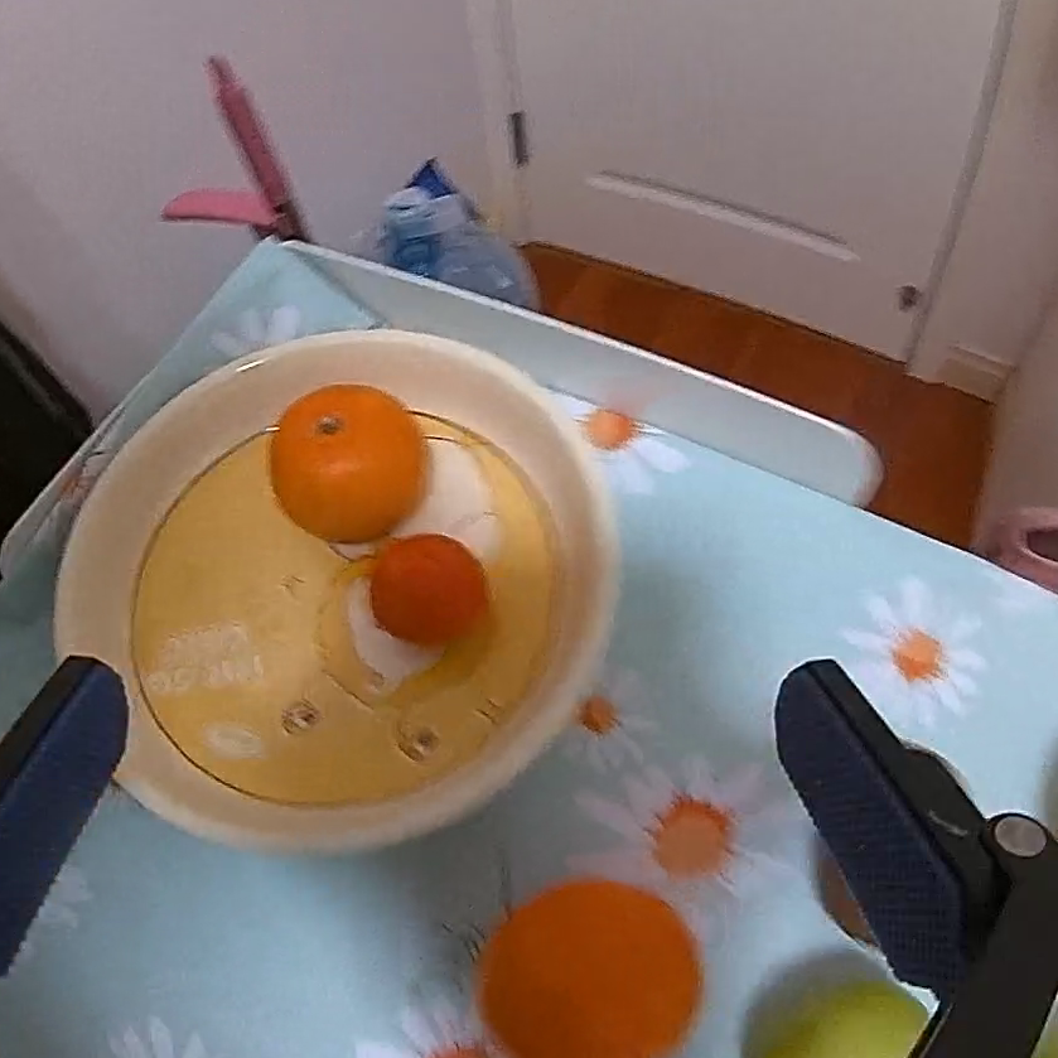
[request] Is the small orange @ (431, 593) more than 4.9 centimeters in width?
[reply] No.
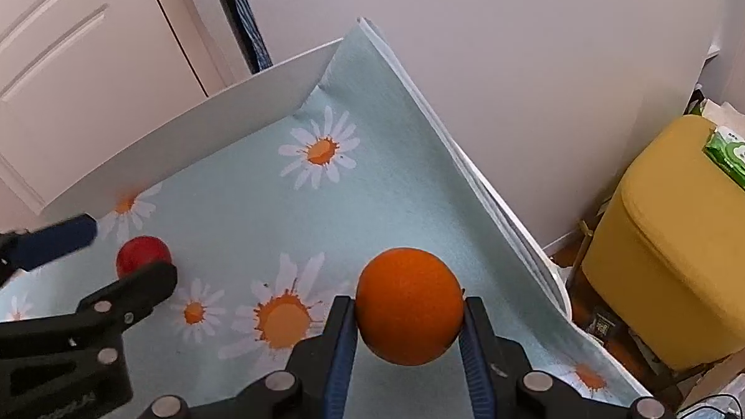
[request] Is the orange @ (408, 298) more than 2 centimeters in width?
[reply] Yes.
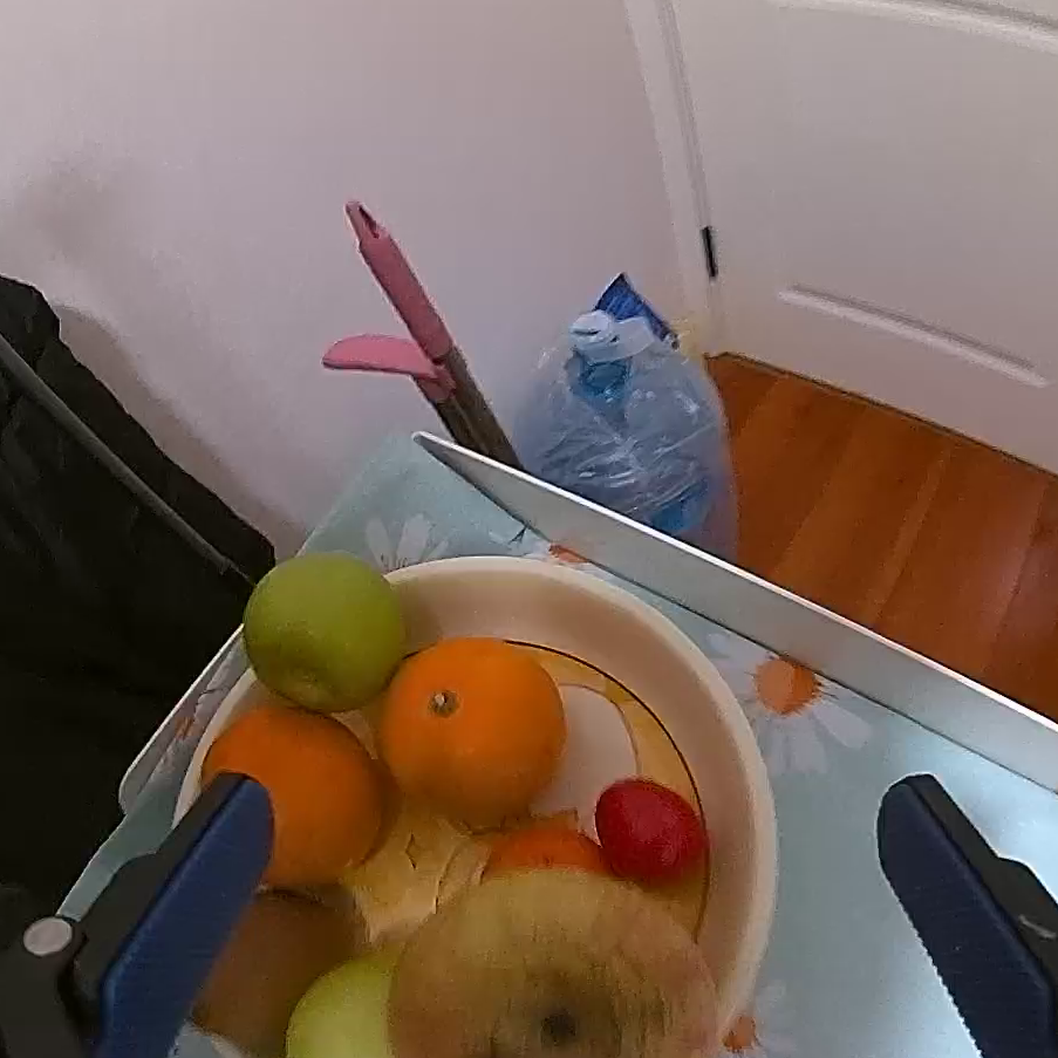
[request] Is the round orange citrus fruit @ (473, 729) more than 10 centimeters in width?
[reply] No.
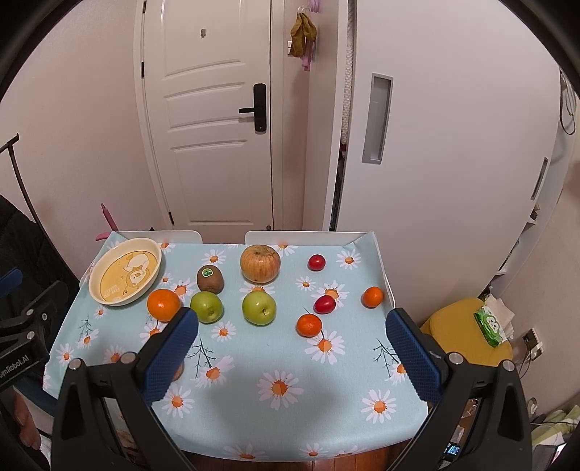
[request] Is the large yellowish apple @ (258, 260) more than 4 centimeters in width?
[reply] Yes.
